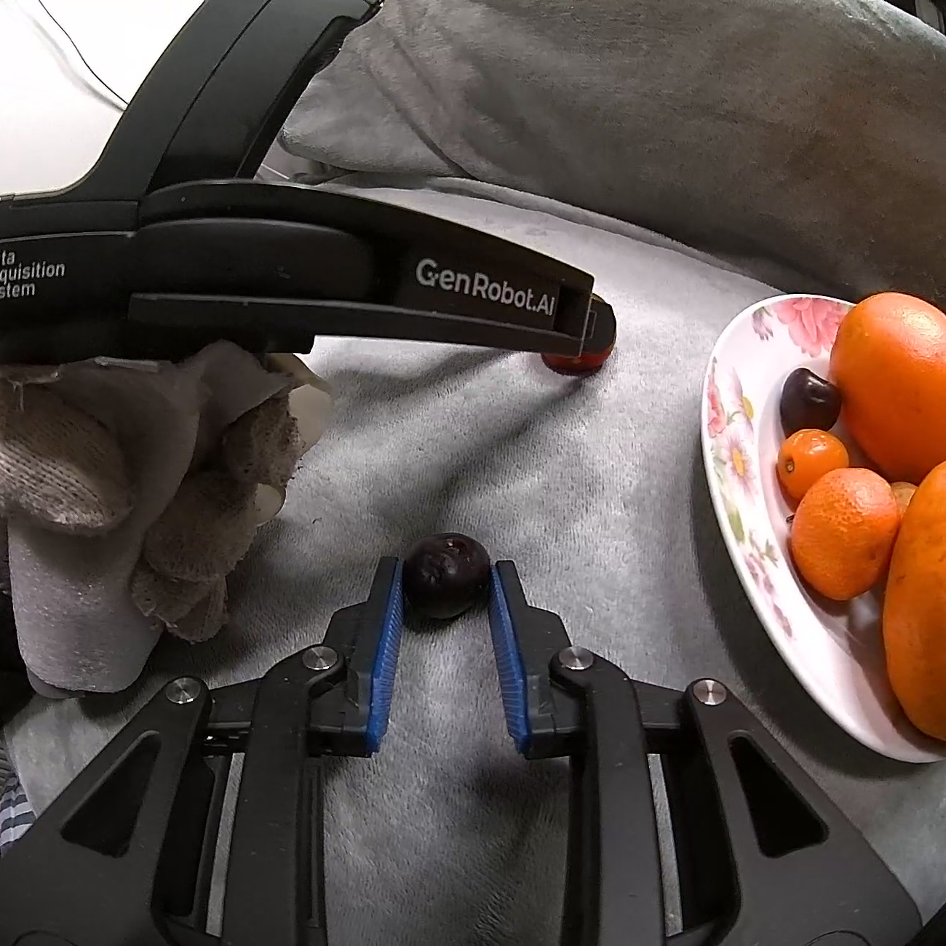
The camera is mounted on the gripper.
Let me know the depth of the small dark wrinkled fruit near (444, 570).
=> 4.3 inches
Ignore everything else; how wide is the small dark wrinkled fruit near (444, 570)?
=> 0.9 inches
